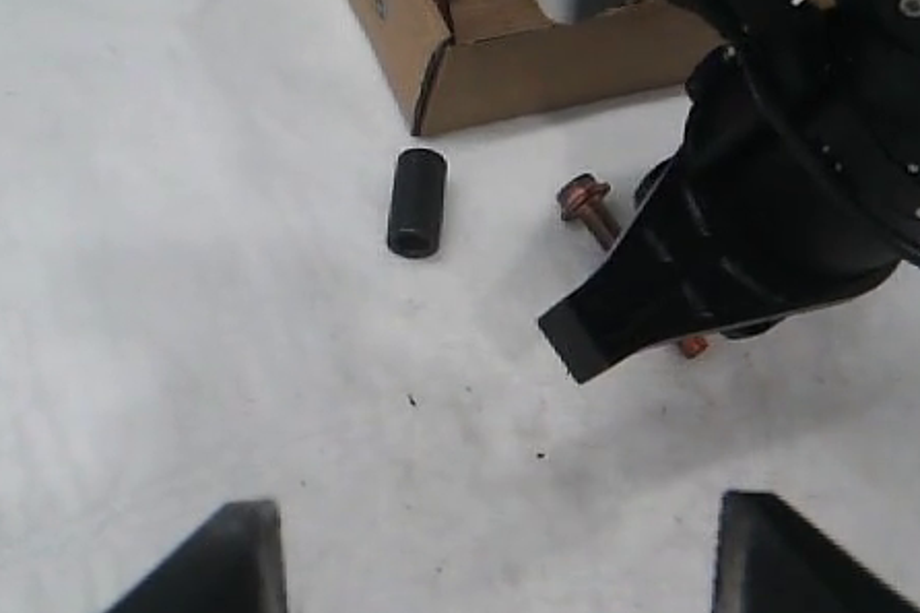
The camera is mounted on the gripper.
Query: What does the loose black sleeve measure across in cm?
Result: 2 cm.
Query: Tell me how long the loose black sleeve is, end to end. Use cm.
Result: 4 cm.
